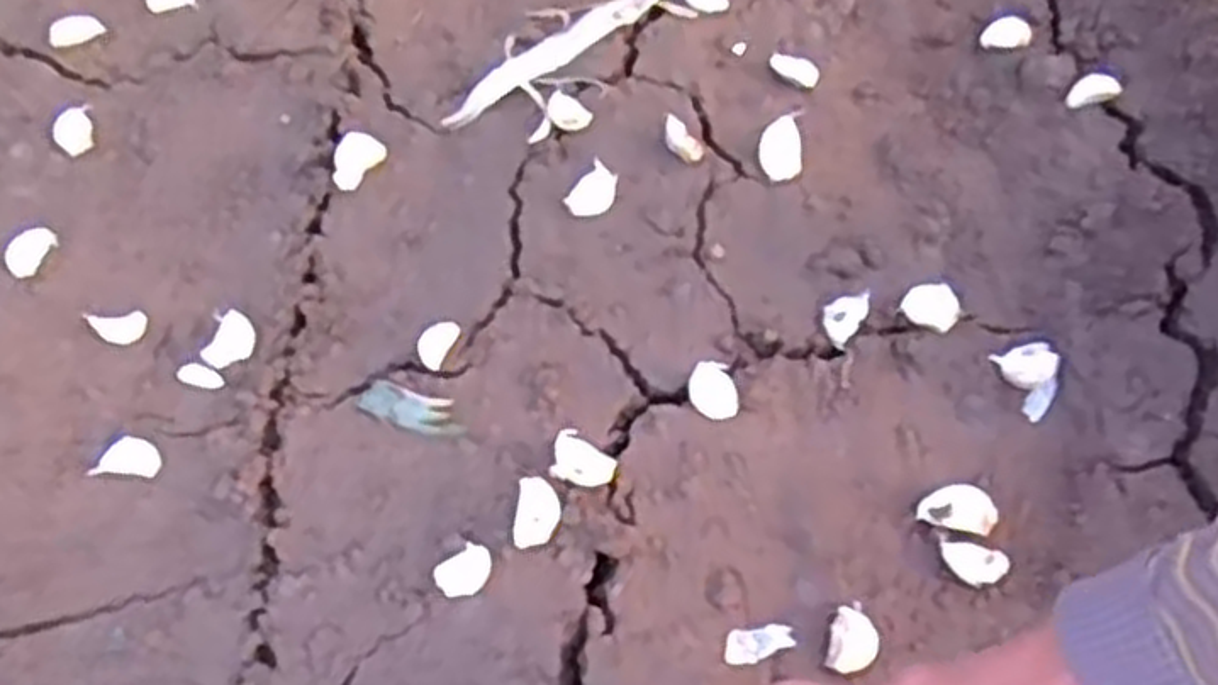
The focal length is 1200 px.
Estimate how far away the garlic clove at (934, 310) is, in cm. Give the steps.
Edge pixels: (899, 308), (961, 308)
Real size ≈ 3.7 cm
Size in pixels = 961 − 899 = 62 px
Distance = focal length × real size ÷ size in pixels = 1200 × 3.7 ÷ 62 = 71.6 cm
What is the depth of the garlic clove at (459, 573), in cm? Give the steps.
Edge pixels: (439, 590), (490, 552)
Real size ≈ 3.3 cm
Size in pixels = √((490 − 439)² + (590 − 552)²) = 64 px
Distance = focal length × real size ÷ size in pixels = 1200 × 3.3 ÷ 64 = 61.9 cm
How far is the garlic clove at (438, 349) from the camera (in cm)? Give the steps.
Edge pixels: (452, 321), (425, 368)
Real size ≈ 3.1 cm
Size in pixels = √((452 − 425)² + (368 − 321)²) = 54 px
Distance = focal length × real size ÷ size in pixels = 1200 × 3.1 ÷ 54 = 68.9 cm
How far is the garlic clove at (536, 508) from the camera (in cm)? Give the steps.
Edge pixels: (539, 476), (528, 548)
Real size ≈ 3.8 cm
Size in pixels = √((539 − 528)² + (548 − 476)²) = 73 px
Distance = focal length × real size ÷ size in pixels = 1200 × 3.8 ÷ 73 = 62.5 cm
